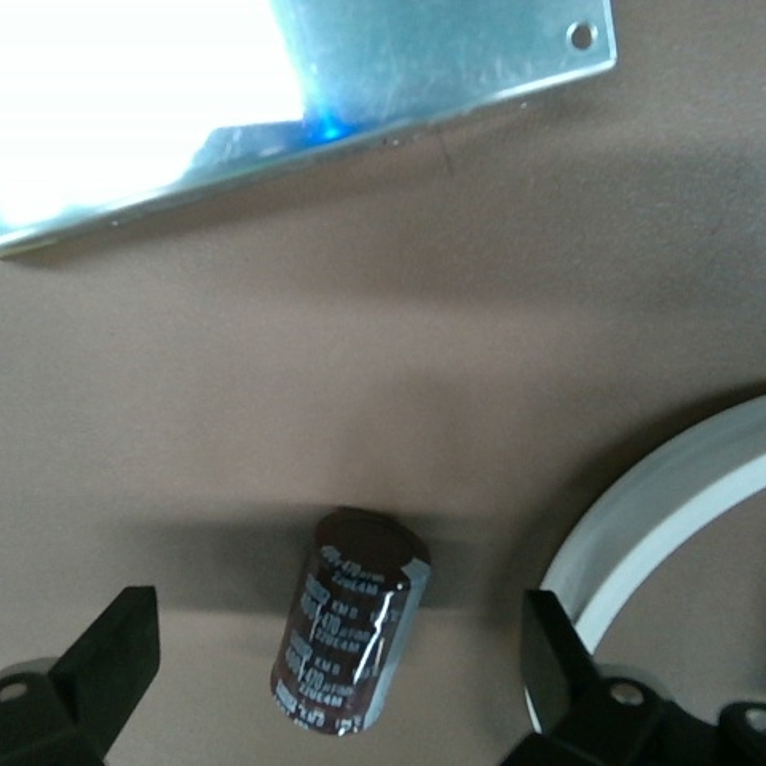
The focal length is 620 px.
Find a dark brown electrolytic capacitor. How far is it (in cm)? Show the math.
Position in the image: (364, 578)
Edges: (317, 729), (383, 516)
Span in pixels = √((383 - 317)² + (729 - 516)²) = 223 px
Actual span ≈ 5.3 cm
Depth = focal length · actual span / span in pixels = 620 · 5.3 / 223 = 14.7 cm
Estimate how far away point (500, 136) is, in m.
0.132
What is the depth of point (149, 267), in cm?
14.2
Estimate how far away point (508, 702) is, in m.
0.181
